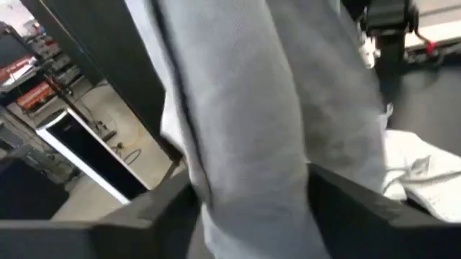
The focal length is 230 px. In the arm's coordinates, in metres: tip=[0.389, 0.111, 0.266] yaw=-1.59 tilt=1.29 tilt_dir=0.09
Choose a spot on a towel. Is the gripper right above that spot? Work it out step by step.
Towel: pixel (274, 108)
Where the gripper would land: (254, 172)
Error right in the picture ≈ 0.018 m
Error up in the picture ≈ -0.009 m (as if seen from straight overhead; perspective puts the point's pixel above the landing spot)
Picture right, in the arm's axes = (cos(yaw), sin(yaw)) = (cos(-1.59), sin(-1.59)) = (-0.019, -1.000)
Picture up, in the arm's axes = (-sin(yaw), cos(yaw)) = (1.000, -0.019)
Move = error right × picture right + error up × picture up = 0.018 × (-0.019, -1.000) + (-0.009) × (1.000, -0.019) = (-0.009, -0.018) m
Target = tip + move = (0.389, 0.111) + (-0.009, -0.018) = (0.380, 0.093) m
Length of the move = √((-0.009)² + (-0.018)²) = 0.02012 m
Lined up (within 0.02 m)? 0.02012 ≥ 0.02, so no
